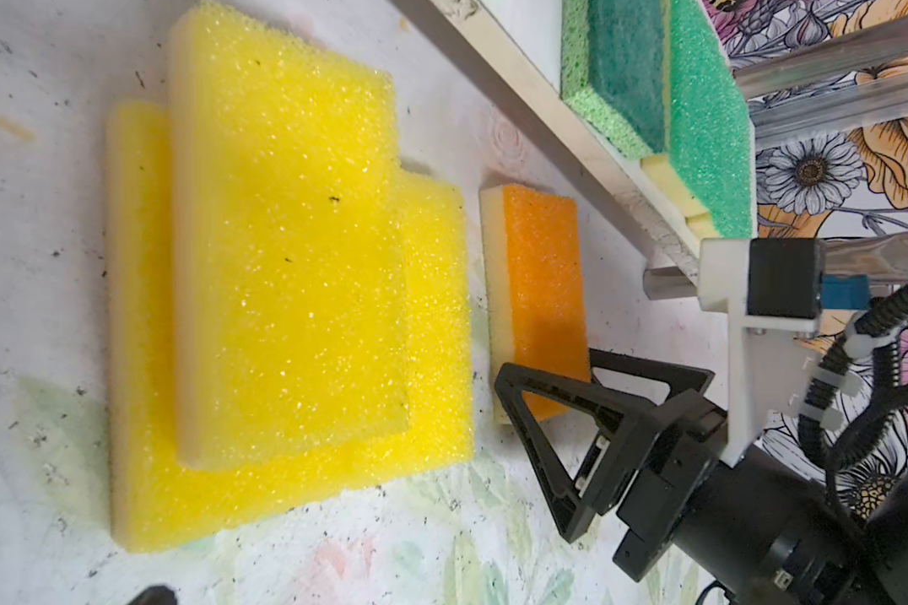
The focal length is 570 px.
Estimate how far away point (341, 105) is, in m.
0.180
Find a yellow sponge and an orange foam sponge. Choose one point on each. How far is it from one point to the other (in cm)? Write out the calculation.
Yellow sponge: at (289, 337), depth ≈ 15.9 cm
Orange foam sponge: at (530, 221), depth ≈ 30.3 cm
Offset across the image ≈ 9.7 cm
Depth offset = 30.3 − 15.9 = 14.4 cm
Distance = √(offset across the image² + depth offset²) = √(9.7² + 14.4²) = 17.4 cm
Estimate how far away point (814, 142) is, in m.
0.831
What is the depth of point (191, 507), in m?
0.157
